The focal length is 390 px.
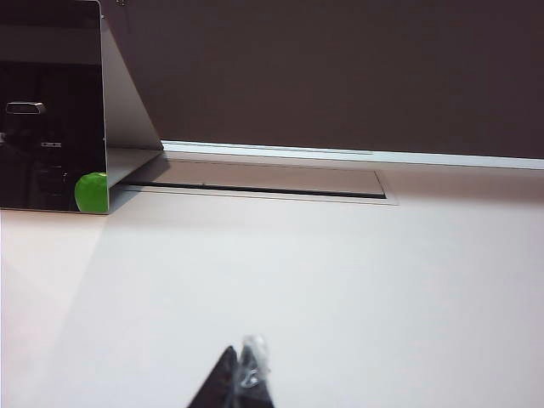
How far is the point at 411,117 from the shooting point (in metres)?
0.611

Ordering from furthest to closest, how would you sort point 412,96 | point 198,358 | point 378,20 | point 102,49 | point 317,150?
1. point 317,150
2. point 412,96
3. point 378,20
4. point 102,49
5. point 198,358

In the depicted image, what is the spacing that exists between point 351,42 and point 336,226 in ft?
0.918

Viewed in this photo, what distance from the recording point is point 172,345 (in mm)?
292

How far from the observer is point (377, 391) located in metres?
0.265

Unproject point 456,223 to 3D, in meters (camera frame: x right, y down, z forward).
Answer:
(0.220, 0.026, 0.474)

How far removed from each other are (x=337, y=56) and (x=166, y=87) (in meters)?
0.262

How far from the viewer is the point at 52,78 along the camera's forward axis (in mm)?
428

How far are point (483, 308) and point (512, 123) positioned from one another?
0.395 m

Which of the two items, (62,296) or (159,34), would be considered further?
(159,34)

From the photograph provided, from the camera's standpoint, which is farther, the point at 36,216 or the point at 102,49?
the point at 36,216

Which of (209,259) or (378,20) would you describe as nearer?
(209,259)

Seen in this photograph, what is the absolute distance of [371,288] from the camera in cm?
35.9

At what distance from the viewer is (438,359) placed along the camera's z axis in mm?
291

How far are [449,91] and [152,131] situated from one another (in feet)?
1.508

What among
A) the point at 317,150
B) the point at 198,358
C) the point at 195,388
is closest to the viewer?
the point at 195,388

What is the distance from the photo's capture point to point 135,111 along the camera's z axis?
21.91 inches

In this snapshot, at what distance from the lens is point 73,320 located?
30.9cm

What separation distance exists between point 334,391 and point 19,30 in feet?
1.548

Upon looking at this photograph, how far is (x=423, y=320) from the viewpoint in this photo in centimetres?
32.6

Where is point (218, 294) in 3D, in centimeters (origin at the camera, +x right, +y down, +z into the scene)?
(-5.2, 8.1, 34.3)

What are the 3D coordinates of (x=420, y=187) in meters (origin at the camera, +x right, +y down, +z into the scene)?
(0.209, -0.022, 0.566)

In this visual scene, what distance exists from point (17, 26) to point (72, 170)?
16.2 centimetres
